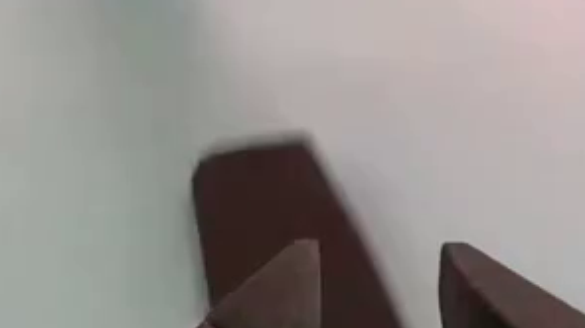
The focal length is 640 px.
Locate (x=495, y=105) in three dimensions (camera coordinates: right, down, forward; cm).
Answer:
(11.2, -3.2, 34.7)

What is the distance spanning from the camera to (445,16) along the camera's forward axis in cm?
42.6

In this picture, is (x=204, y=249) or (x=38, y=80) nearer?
(x=204, y=249)

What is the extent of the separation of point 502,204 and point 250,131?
12.4 cm

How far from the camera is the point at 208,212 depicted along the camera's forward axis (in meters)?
0.246

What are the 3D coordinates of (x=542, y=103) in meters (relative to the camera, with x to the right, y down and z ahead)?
(0.141, -0.034, 0.352)

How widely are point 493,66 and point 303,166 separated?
17.6 cm

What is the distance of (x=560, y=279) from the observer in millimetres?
249

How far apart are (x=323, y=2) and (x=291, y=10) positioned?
0.025 meters

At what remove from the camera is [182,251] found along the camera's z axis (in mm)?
248

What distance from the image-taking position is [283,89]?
0.342 m

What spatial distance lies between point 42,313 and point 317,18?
254 millimetres

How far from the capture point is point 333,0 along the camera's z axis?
428 millimetres

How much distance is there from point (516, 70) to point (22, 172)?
0.278 metres

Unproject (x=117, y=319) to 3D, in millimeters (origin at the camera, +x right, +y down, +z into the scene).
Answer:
(-60, 54, 223)

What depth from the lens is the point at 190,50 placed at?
14.56 inches

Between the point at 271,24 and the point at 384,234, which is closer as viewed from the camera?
the point at 384,234

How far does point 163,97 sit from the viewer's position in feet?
1.089

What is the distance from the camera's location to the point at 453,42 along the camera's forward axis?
1.312 ft

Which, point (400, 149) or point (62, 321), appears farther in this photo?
point (400, 149)

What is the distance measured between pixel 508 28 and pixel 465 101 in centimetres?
10.3
